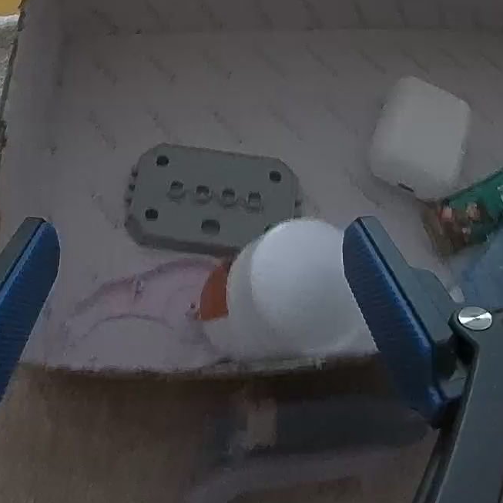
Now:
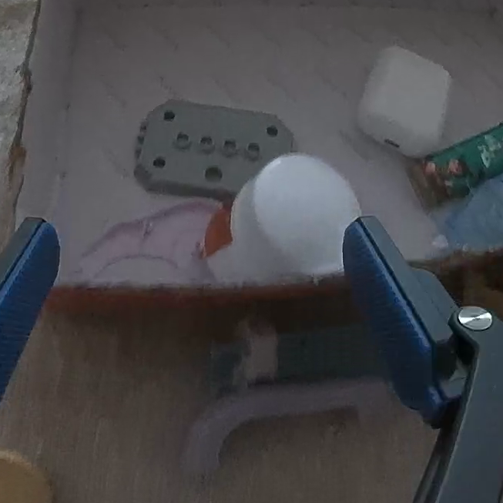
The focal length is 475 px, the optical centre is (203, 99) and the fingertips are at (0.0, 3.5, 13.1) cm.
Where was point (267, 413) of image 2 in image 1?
[264, 485]
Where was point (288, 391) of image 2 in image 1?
[287, 462]
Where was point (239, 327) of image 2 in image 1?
[236, 398]
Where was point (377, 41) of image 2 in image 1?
[390, 69]
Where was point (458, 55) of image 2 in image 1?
[476, 81]
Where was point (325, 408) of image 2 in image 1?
[326, 478]
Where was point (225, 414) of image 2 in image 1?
[220, 484]
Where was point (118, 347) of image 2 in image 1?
[108, 412]
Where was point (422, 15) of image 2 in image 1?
[438, 36]
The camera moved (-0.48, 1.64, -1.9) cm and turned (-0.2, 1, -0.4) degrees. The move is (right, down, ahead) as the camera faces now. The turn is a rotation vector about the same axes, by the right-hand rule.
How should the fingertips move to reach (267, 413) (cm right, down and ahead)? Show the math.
Same point in image 1: (264, 485)
Lens distortion: too large to triangulate
Estimated depth ≈ 13.0 cm
Right of the camera ≈ 2.1 cm
Down from the camera ≈ 10.3 cm
Offset = (right, down, depth) - fingertips = (2.1, 10.3, 13.0) - (0.0, 3.5, 13.1) = (2.1, 6.8, -0.1) cm
If I closed now, would that point be between the fingertips? no
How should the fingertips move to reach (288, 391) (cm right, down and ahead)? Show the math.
Same point in image 1: (287, 462)
Lens distortion: too large to triangulate
Estimated depth ≈ 13.6 cm
Right of the camera ≈ 2.8 cm
Down from the camera ≈ 9.8 cm
Offset = (right, down, depth) - fingertips = (2.8, 9.8, 13.6) - (0.0, 3.5, 13.1) = (2.8, 6.3, 0.5) cm
If I closed now, would that point be between the fingertips? no
